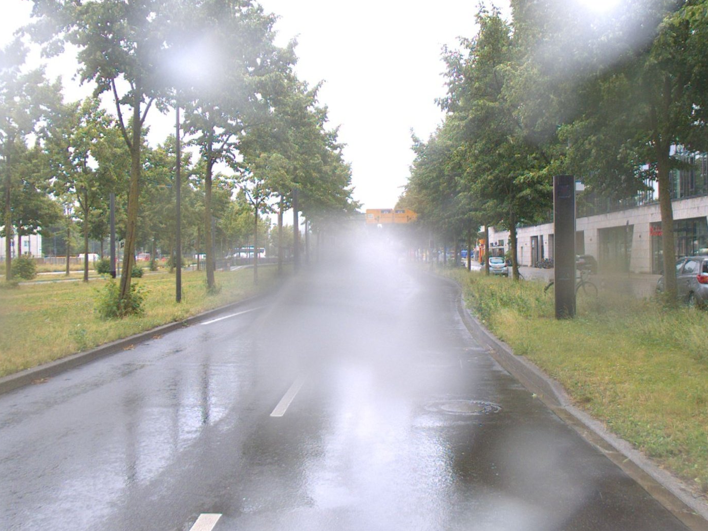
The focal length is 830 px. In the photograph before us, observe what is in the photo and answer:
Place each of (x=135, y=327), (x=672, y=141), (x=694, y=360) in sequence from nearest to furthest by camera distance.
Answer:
(x=694, y=360), (x=135, y=327), (x=672, y=141)

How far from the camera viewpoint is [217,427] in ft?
23.6

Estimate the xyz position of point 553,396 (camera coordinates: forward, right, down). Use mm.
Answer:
(9132, 2224, 1389)

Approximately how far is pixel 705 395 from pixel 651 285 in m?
14.2

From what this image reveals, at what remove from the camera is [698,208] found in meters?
48.8

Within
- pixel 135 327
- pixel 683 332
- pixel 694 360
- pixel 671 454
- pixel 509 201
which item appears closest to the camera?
pixel 671 454

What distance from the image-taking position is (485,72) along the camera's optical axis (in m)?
26.3

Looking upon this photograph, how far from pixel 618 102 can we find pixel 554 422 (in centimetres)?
1037

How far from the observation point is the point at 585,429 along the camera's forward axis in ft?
27.7

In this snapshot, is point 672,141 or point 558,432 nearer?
point 558,432

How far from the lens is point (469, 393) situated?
900cm

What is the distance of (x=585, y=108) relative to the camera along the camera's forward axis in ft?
53.7

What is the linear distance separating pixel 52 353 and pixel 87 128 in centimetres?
3833

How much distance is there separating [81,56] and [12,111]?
21.3 m

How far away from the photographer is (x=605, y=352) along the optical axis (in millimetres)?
11025

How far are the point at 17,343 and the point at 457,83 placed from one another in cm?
1780

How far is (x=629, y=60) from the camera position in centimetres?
1607

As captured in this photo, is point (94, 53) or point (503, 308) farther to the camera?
point (503, 308)

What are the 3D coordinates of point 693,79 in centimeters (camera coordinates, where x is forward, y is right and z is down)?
(1621, 682, -356)

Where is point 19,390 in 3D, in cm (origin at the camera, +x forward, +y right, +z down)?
(921, -362, 129)

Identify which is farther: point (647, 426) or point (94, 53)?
point (94, 53)

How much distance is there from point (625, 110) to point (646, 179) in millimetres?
5608

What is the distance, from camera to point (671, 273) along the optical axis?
1773cm
